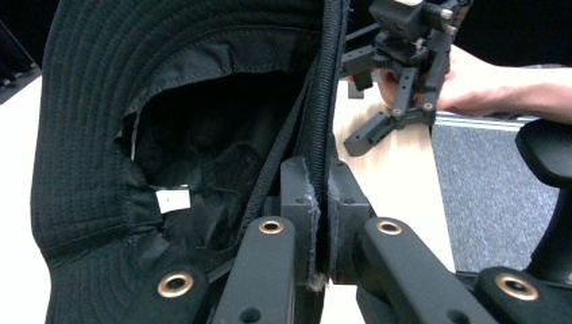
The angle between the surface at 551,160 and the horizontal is 1 degree.
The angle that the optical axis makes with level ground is 48 degrees.
